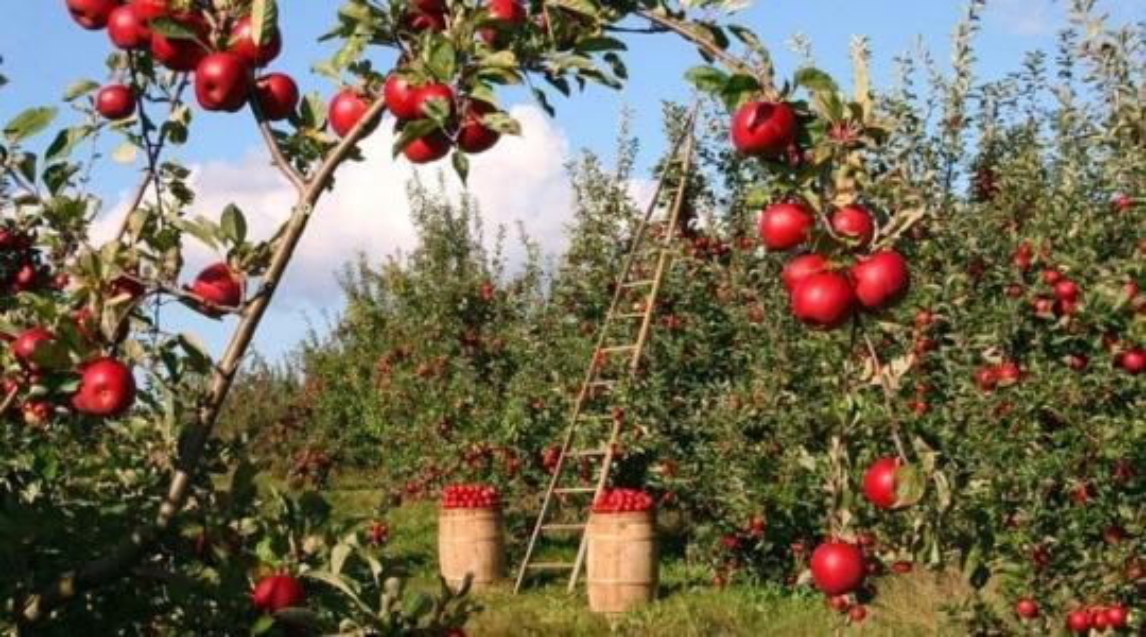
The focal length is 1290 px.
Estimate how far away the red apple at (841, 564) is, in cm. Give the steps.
Endpoints: (809, 568), (866, 568)
True size ≈ 8.6 cm
Size in the image = 866 - 809 = 57 px
Depth = focal length · true size / size in the image = 1290 · 8.6 / 57 = 194.6 cm
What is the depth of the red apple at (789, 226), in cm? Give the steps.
Endpoints: (758, 225), (813, 225)
True size ≈ 7.1 cm
Size in the image = 813 - 758 = 55 px
Depth = focal length · true size / size in the image = 1290 · 7.1 / 55 = 166.5 cm
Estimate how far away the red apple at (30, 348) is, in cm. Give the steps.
Endpoints: (43, 328), (19, 362)
True size ≈ 5.8 cm
Size in the image = √((43 - 19)² + (362 - 328)²) = 42 px
Depth = focal length · true size / size in the image = 1290 · 5.8 / 42 = 178.1 cm
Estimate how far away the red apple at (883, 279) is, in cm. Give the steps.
Endpoints: (880, 250), (880, 309)
True size ≈ 7.3 cm
Size in the image = 309 - 250 = 59 px
Depth = focal length · true size / size in the image = 1290 · 7.3 / 59 = 159.6 cm
